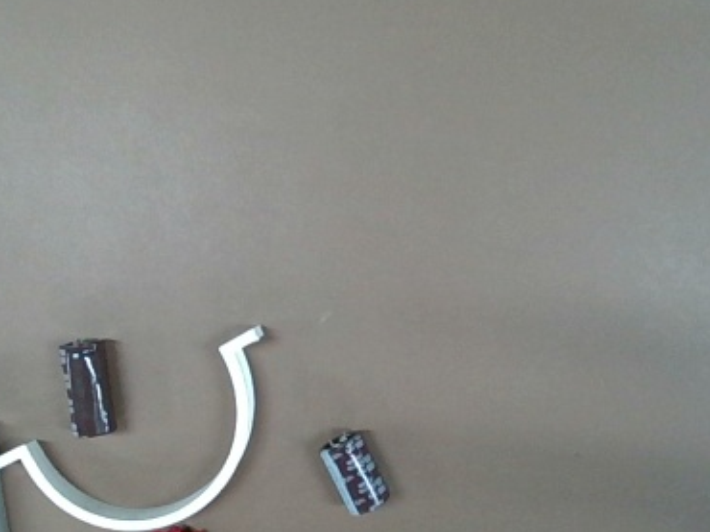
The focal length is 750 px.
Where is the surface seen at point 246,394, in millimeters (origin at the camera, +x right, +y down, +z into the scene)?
(-69, 82, 463)

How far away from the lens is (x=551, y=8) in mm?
479

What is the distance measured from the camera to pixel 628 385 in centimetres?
48.4

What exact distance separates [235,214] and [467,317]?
16.3 cm

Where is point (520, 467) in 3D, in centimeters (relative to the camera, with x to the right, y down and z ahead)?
(10.8, 13.2, 48.6)

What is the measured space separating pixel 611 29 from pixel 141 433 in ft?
1.29

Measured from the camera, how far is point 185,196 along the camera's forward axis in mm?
482

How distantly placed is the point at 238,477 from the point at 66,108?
0.27 metres

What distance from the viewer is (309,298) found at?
0.48 m

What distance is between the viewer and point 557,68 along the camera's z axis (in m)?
0.48

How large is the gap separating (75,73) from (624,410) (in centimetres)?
41.4

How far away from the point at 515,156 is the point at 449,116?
0.05 meters

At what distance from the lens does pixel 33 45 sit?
47.9 centimetres

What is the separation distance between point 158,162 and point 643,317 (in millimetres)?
325

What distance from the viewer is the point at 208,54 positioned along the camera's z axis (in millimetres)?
480

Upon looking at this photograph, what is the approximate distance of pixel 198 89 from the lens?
1.575 ft

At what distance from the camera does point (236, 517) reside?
0.49 meters

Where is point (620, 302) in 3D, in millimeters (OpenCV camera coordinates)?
(166, 24, 483)
